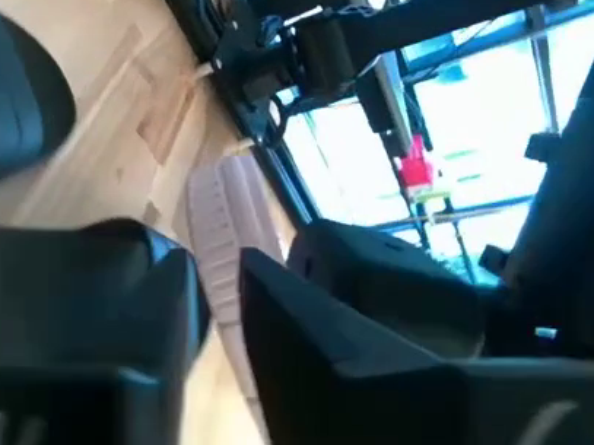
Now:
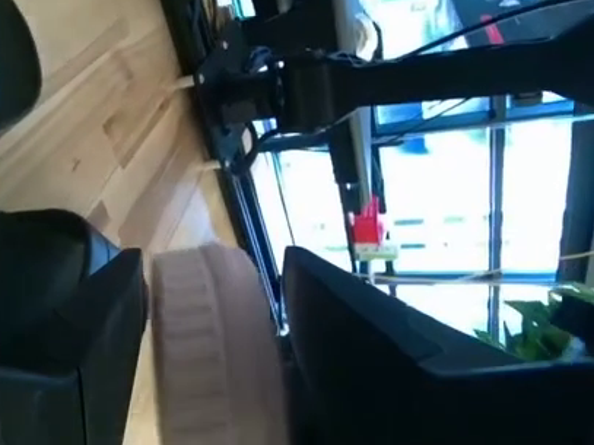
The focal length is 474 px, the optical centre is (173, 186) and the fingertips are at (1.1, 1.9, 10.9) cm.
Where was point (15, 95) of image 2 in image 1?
[58, 124]
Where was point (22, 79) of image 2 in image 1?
[60, 108]
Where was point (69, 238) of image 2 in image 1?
[129, 241]
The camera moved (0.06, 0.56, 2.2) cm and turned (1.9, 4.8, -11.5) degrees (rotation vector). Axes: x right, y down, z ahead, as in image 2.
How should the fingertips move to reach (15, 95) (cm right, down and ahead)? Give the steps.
Match in image 1: (58, 124)
Lens distortion: small
With the camera's turn undone = (58, 124) rotated by (-1.9, -4.8, 11.5) degrees = (29, 113)
Shift in y = 113 - 95 = 18 px
Pixels from centre = 113 - 186 = -73 px
Depth = (focal length * move down - pixels from centre * move ahead) / shift = (474 * 0.56 - (-73) * 2.2) / 18 = (265.44 - (-160.6)) / 18 = 426.04 / 18 = 23.7 cm
Right of the camera = (x - centre x) * depth / focal length = (15 - 173) * 23.7 / 474 = -7.9 cm
Down from the camera = (y - centre y) * depth / focal length = (95 - 186) * 23.7 / 474 = -4.5 cm
From the fingertips = (right, down, depth) - fingertips = (-7.9, -4.5, 23.7) - (1.1, 1.9, 10.9) = (-9.0, -6.4, 12.8) cm
Would the fingertips close on that exact spot? no
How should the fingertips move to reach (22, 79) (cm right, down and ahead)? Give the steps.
Match in image 1: (60, 108)
Lens distortion: small
With the camera's turn undone = (60, 108) rotated by (-1.9, -4.8, 11.5) degrees = (35, 97)
Shift in y = 97 - 79 = 18 px
Pixels from centre = 97 - 186 = -89 px
Depth = (focal length * move down - pixels from centre * move ahead) / shift = (474 * 0.56 - (-89) * 2.2) / 18 = (265.44 - (-195.8)) / 18 = 461.24 / 18 = 25.6 cm
Right of the camera = (x - centre x) * depth / focal length = (22 - 173) * 25.6 / 474 = -8.2 cm
Down from the camera = (y - centre y) * depth / focal length = (79 - 186) * 25.6 / 474 = -5.8 cm
From the fingertips = (right, down, depth) - fingertips = (-8.2, -5.8, 25.6) - (1.1, 1.9, 10.9) = (-9.3, -7.7, 14.7) cm
Would the fingertips close on that exact spot? no
